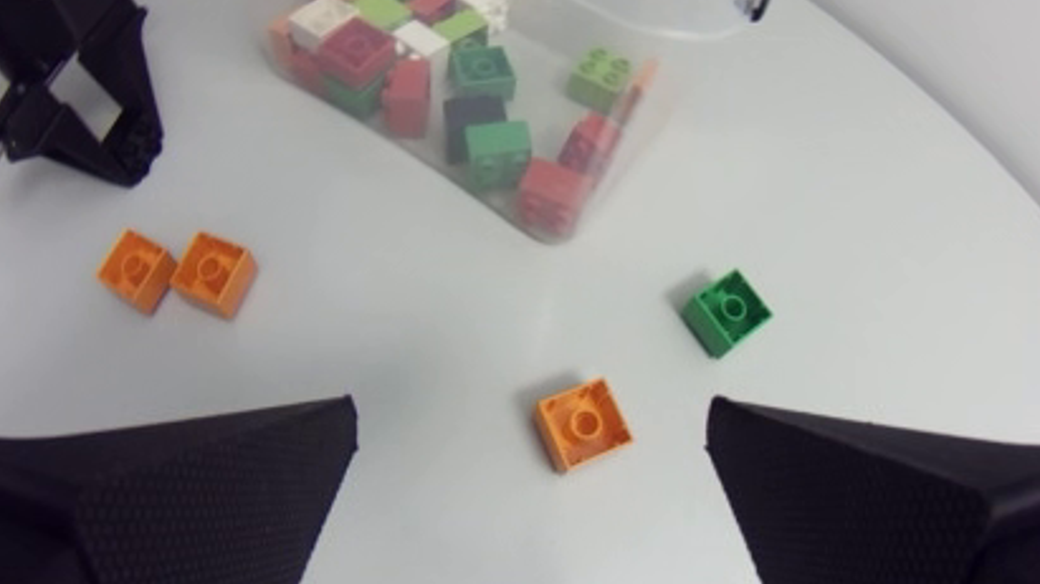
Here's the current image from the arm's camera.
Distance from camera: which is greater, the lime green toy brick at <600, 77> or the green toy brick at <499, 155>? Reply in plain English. The green toy brick, I'd say.
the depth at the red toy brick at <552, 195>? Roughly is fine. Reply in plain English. About 0.26 metres.
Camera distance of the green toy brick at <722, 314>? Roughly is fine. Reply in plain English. The camera is 0.27 metres from the green toy brick at <722, 314>.
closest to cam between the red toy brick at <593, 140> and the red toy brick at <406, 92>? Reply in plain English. The red toy brick at <593, 140> is in front.
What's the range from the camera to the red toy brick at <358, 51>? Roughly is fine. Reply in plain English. I'd say 0.25 metres.
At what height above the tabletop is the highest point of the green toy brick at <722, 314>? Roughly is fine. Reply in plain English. Its top is 0.02 metres up.
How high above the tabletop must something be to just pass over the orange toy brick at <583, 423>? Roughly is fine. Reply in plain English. Its top is 0.02 metres up.
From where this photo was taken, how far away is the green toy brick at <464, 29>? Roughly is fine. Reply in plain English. About 0.20 metres.
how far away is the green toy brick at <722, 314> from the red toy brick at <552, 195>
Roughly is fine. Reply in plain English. Around 0.10 metres, point to point.
